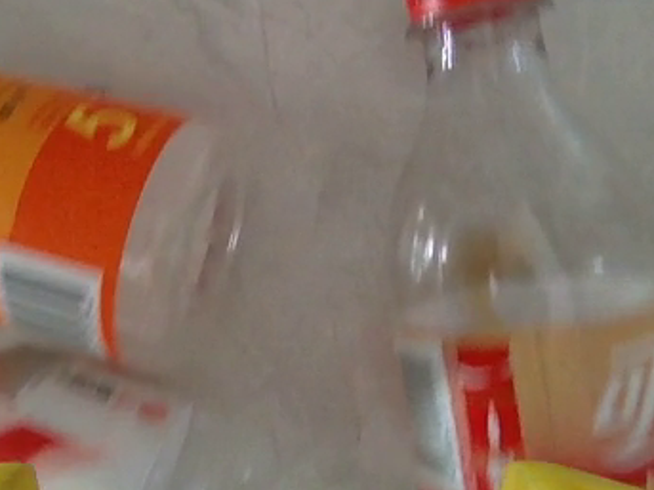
### Can you see an orange-labelled bottle?
yes

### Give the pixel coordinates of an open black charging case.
not found

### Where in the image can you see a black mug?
not in frame

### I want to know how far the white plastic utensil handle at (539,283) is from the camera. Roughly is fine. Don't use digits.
no white plastic utensil handle in this image

